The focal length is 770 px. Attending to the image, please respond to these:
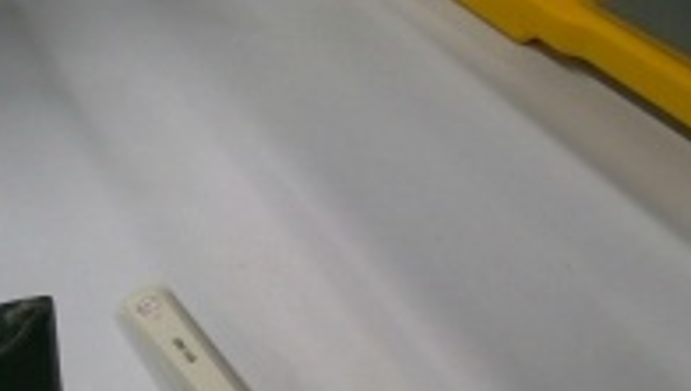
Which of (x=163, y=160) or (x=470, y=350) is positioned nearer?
(x=470, y=350)

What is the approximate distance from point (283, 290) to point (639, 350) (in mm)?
108

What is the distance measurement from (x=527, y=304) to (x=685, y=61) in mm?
109

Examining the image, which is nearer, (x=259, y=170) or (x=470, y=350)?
(x=470, y=350)

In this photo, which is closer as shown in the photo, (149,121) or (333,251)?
(333,251)

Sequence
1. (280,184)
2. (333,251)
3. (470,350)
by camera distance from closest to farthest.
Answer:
(470,350)
(333,251)
(280,184)

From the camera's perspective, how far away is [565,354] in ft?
0.711

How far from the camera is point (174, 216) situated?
27.1 centimetres

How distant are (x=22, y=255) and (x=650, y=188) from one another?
0.710 feet

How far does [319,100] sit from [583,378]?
0.511 ft

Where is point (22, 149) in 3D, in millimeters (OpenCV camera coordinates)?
(-126, -17, 305)

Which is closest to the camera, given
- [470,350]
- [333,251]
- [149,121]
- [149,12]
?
[470,350]

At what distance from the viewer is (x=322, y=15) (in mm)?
358

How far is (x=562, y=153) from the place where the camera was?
279mm

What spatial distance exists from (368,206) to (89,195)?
103 millimetres

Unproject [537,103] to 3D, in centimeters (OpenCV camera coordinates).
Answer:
(7.4, -3.5, 30.0)

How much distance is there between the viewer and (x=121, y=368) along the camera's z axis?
0.742ft

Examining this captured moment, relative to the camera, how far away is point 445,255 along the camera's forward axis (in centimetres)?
24.8

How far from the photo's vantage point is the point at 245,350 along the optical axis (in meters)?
0.227

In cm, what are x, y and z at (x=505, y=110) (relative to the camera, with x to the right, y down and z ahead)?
(6.2, -3.2, 29.8)

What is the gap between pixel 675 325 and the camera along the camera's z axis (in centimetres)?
22.0

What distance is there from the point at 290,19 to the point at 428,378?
0.660 ft

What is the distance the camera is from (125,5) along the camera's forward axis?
0.379 m
